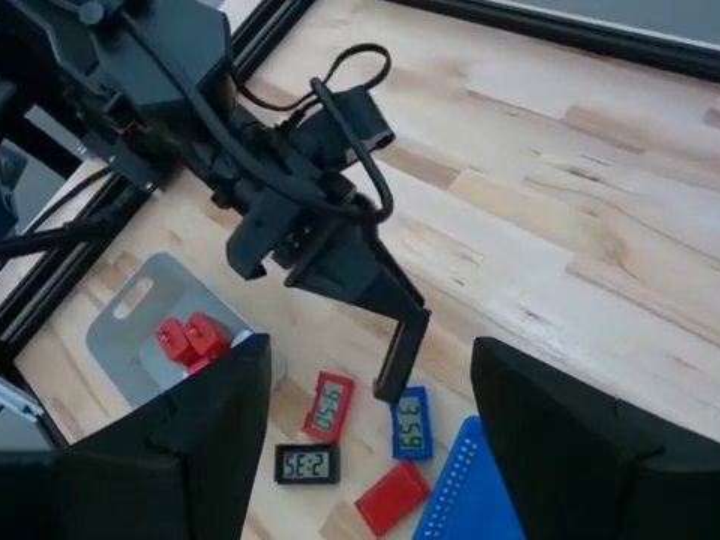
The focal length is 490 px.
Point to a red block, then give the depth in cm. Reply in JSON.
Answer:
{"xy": [390, 495], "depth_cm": 42.6}

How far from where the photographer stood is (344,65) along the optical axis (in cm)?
68.4

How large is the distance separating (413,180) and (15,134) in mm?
1353

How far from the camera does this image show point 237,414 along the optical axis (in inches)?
3.05

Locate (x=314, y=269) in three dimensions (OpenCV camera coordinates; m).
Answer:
(-0.027, 0.000, 0.288)

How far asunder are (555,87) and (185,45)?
0.46 m

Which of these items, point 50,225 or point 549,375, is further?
point 50,225

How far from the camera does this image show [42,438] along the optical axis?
0.58m

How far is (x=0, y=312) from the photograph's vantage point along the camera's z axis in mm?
665

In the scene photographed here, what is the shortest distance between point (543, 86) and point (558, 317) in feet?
0.91

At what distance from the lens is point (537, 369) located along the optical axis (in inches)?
3.53

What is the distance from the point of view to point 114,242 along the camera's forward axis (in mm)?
683

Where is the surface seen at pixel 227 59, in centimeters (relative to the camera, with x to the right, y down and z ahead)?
(-6.7, -10.6, 24.2)

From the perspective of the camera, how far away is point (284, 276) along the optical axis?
572 millimetres

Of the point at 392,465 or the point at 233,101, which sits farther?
the point at 392,465

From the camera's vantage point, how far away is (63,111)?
0.91 m

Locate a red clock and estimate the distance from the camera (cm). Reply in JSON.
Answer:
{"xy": [327, 404], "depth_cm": 48.1}

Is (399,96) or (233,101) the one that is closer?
(233,101)

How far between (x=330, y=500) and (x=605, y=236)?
1.189 ft
